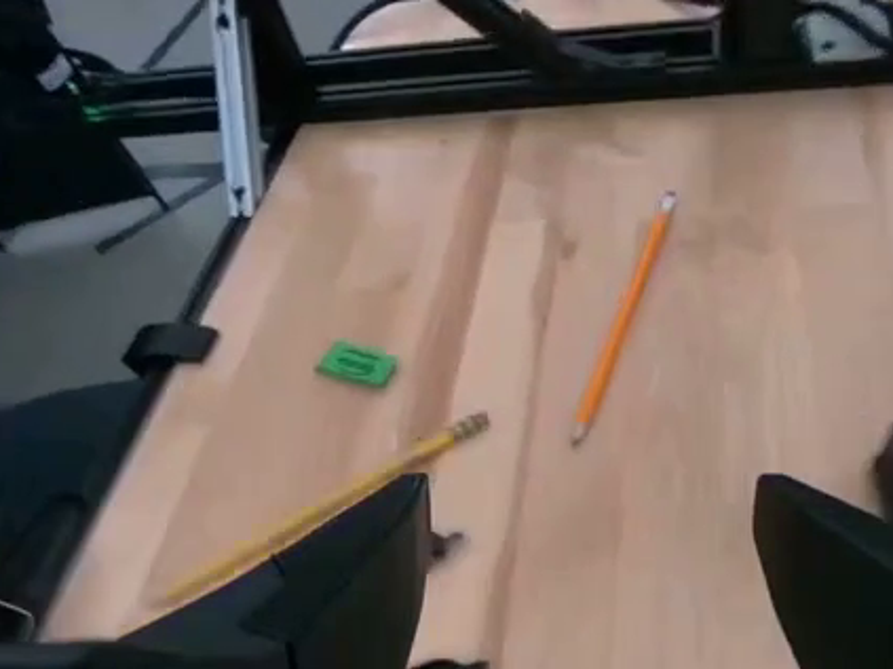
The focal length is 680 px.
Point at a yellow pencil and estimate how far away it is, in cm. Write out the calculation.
Location: (471, 425)
Edge pixels: (165, 605), (487, 415)
Size in the image = sqrt((487 - 165)**2 + (605 - 415)**2) = 374 px
Physical size ~ 18.2 cm
Depth = focal length * physical size / size in the image = 680 * 18.2 / 374 = 33.1 cm
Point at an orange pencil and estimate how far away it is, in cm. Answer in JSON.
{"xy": [609, 359], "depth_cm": 36.4}
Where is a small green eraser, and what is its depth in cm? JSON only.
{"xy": [359, 366], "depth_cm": 38.7}
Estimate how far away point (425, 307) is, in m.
0.41
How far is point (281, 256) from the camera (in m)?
0.46
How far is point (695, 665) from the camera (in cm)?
27.4
